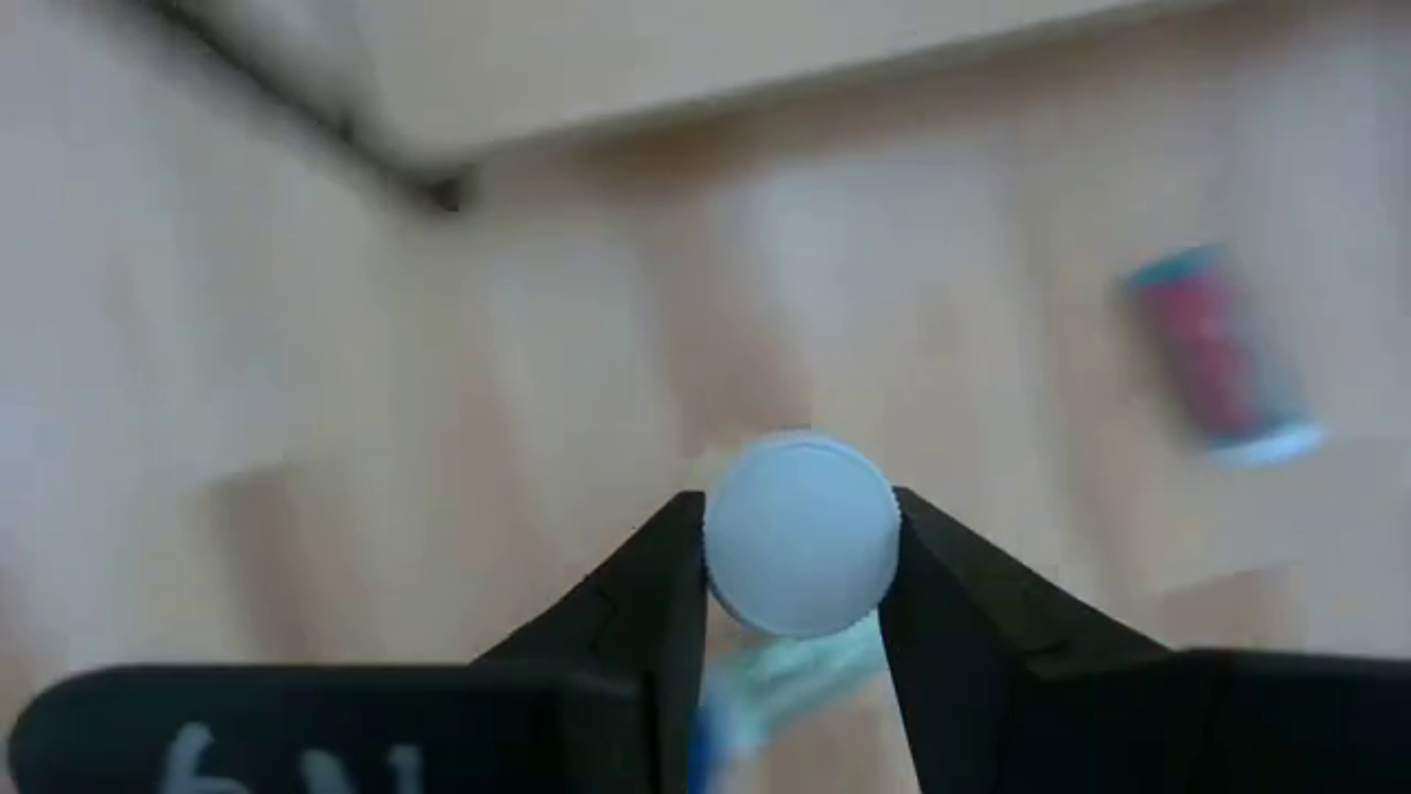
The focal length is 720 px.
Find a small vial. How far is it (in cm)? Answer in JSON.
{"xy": [1237, 384], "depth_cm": 20.3}
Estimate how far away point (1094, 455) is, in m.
0.220
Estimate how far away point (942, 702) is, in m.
0.078
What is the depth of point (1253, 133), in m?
0.220
